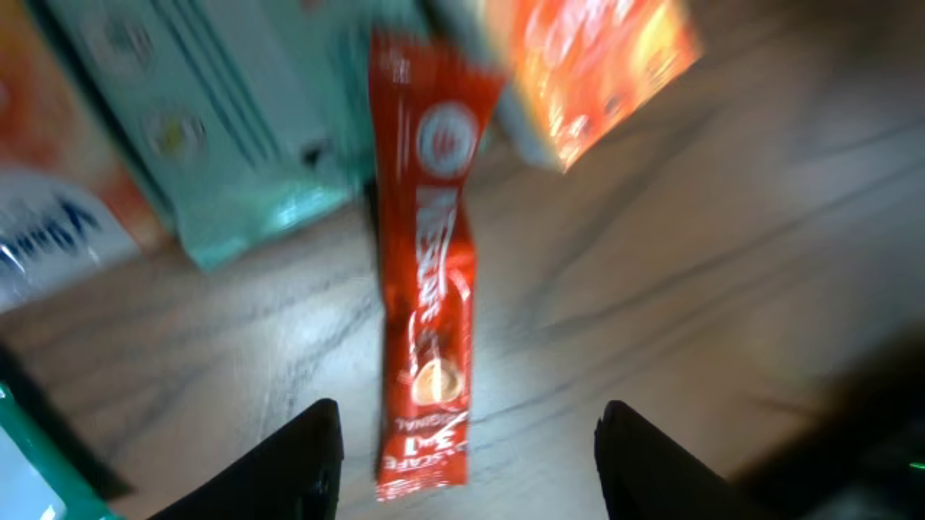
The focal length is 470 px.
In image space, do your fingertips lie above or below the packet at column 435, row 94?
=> below
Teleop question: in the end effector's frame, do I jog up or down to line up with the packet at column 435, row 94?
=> up
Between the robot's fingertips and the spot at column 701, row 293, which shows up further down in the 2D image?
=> the robot's fingertips
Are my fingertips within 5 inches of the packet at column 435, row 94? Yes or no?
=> yes
